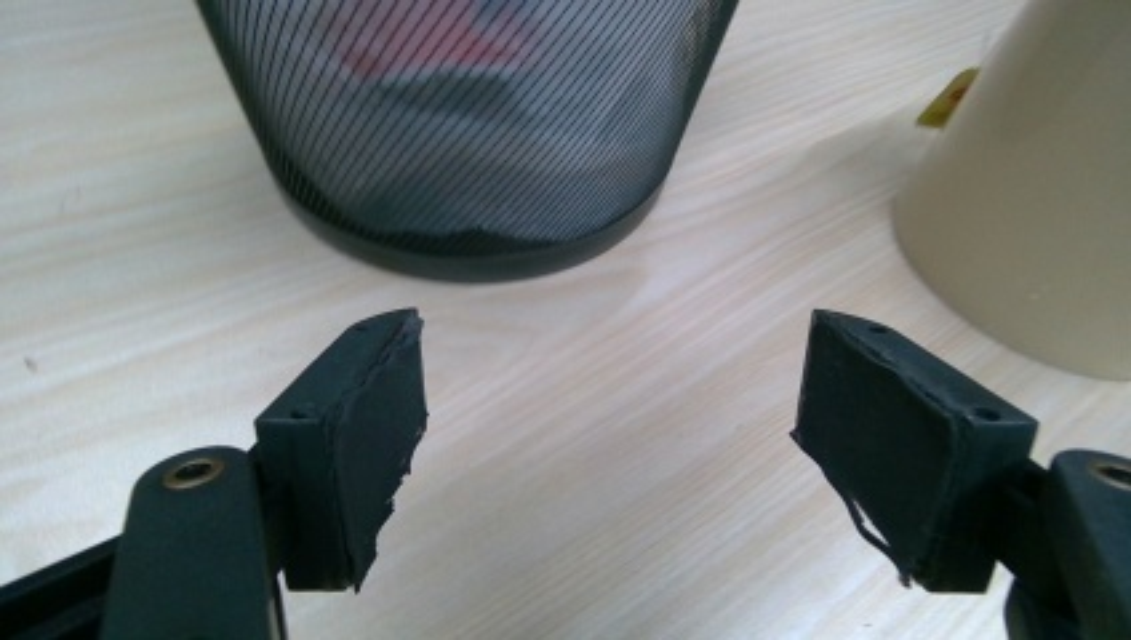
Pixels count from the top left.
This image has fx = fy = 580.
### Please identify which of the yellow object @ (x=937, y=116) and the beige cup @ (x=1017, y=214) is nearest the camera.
beige cup

